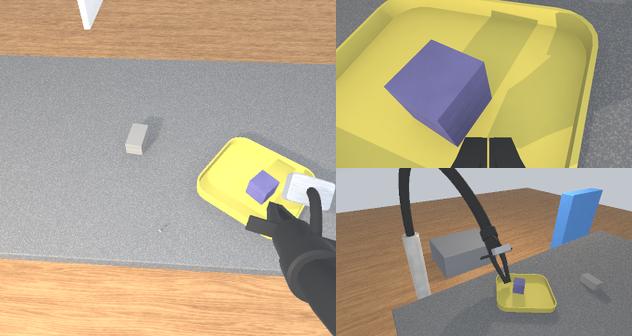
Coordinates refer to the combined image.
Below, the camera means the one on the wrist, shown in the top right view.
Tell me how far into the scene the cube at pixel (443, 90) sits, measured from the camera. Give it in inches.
4.1 inches

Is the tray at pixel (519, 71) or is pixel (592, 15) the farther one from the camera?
pixel (592, 15)

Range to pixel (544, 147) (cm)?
11.8 centimetres

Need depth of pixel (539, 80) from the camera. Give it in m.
0.144 metres

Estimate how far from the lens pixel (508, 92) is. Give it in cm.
14.2 centimetres

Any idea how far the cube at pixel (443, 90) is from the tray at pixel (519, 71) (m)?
0.067 metres

